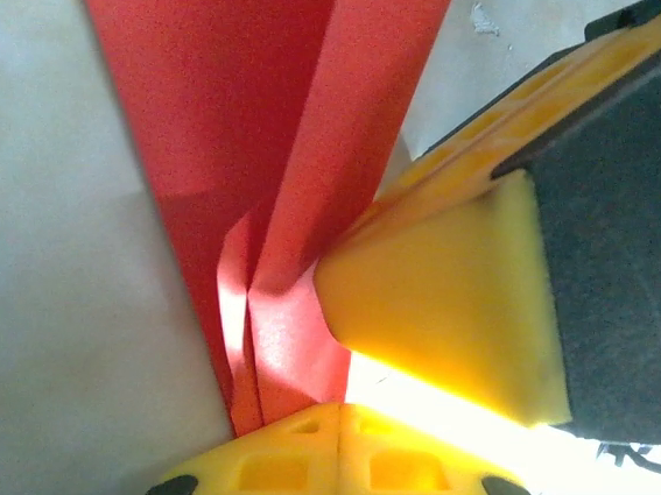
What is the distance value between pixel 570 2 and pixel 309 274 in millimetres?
123

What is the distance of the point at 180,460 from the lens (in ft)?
0.234

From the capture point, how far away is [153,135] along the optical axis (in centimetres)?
5.9

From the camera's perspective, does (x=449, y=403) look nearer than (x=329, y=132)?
No

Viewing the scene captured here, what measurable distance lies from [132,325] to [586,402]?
0.060 m

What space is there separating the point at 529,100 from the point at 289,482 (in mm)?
72

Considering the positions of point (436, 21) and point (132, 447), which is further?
point (436, 21)

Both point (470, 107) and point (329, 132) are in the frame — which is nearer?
point (329, 132)

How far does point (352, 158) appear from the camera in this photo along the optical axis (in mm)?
79

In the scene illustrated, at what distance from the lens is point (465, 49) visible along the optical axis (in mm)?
104

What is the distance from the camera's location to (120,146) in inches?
2.27

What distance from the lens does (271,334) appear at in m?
0.075

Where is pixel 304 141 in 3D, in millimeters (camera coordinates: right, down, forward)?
(-4, -16, 72)

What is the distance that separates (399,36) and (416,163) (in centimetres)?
2.3

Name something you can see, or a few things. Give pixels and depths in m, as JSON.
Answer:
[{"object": "folded red paper", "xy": [260, 129], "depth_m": 0.067}]

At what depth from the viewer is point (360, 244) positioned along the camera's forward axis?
0.069 meters

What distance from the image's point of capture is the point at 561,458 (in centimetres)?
22.0

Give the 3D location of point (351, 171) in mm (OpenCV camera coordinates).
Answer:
(4, -13, 79)
